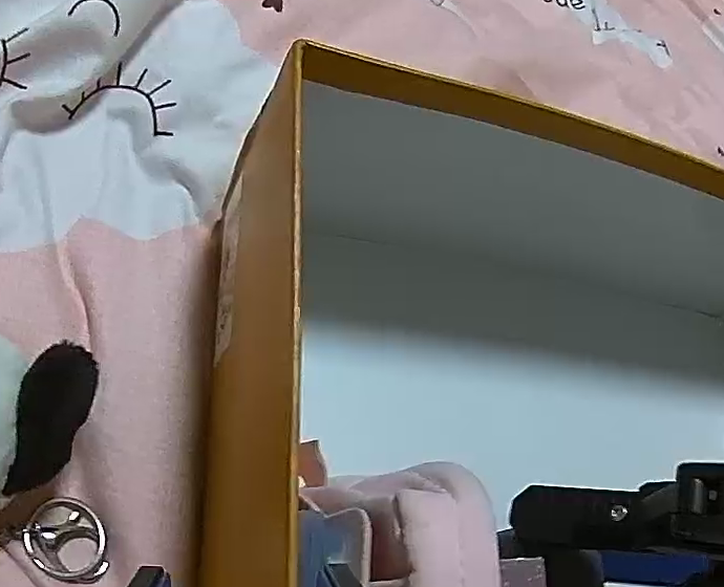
From where this photo was taken, how far away is pixel (143, 458)?
A) 27.0 cm
B) 4.1 cm
C) 14.4 cm
D) 7.7 cm
A)
From where this photo was taken, how far away is pixel (377, 583)?
A) 19.1 cm
B) 10.2 cm
A)
From where this photo was taken, how far away is pixel (42, 120)?
A) 91.4 cm
B) 18.2 cm
C) 53.4 cm
D) 31.1 cm
D)
From where this photo was taken, how far away is pixel (614, 417)?
A) 37.4 cm
B) 21.7 cm
C) 64.5 cm
D) 111.3 cm
A)
From where this photo was taken, how far away is pixel (558, 353)?
A) 10.2 cm
B) 24.3 cm
C) 37.6 cm
D) 15.7 cm
C)
